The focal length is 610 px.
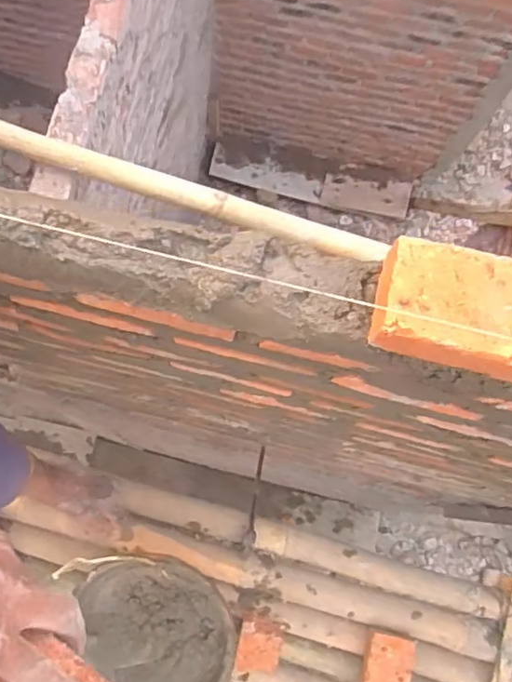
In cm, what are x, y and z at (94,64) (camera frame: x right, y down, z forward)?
(-43.3, -73.0, 165.1)

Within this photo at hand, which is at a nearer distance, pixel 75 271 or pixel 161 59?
pixel 75 271

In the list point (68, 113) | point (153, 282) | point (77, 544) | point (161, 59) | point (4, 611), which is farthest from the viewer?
point (161, 59)

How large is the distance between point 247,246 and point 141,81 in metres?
1.884

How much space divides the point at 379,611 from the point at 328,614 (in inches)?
4.00

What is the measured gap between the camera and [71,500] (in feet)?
3.940

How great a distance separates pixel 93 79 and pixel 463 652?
161.4cm

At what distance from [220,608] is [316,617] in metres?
0.276

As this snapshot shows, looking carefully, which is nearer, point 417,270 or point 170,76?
point 417,270

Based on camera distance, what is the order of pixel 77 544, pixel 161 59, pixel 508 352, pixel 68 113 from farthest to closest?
1. pixel 161 59
2. pixel 68 113
3. pixel 77 544
4. pixel 508 352

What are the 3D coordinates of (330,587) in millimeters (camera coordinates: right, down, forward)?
(147, 496, 1215)

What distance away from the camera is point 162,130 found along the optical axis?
2724 mm

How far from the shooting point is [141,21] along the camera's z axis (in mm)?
1903

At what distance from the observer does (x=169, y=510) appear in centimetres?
123.1

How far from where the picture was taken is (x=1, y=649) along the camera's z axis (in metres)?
0.303

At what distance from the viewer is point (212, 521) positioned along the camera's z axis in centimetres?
123.4

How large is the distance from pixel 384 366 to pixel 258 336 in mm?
111

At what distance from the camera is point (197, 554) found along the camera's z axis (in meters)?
1.207

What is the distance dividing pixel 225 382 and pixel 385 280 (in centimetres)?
35.1

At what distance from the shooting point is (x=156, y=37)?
2.191 metres

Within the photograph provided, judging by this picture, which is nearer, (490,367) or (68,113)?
(490,367)

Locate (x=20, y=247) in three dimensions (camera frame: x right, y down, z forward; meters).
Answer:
(-0.200, -0.079, 0.509)

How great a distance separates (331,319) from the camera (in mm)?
504
